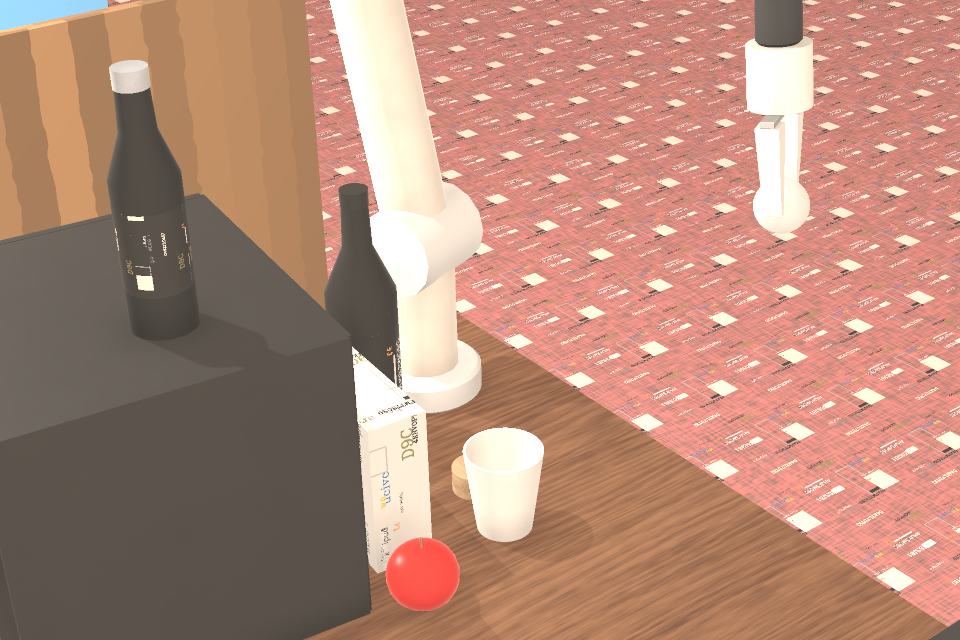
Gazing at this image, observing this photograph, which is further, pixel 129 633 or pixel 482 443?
pixel 482 443

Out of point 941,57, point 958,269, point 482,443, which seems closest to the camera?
point 482,443

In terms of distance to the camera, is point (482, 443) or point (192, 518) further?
point (482, 443)

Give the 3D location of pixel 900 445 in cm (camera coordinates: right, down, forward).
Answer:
(76.8, 22.9, 275.1)

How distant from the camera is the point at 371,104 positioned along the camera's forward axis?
157.4 cm

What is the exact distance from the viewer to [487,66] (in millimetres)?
4586

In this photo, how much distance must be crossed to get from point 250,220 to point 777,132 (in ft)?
3.174

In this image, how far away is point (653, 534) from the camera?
1503 millimetres

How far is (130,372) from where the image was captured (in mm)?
1223

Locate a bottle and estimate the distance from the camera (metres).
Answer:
(149, 215), 1.213 metres

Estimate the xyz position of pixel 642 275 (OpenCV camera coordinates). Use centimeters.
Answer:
(36.2, -9.9, 336.1)

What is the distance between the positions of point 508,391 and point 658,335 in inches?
55.94

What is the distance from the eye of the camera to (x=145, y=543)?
1.244 m

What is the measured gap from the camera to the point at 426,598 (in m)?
1.377

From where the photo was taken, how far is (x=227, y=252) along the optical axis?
1.411 metres

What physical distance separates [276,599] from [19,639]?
0.737 feet

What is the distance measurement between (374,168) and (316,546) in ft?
1.491

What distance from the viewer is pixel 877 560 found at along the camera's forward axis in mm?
2462
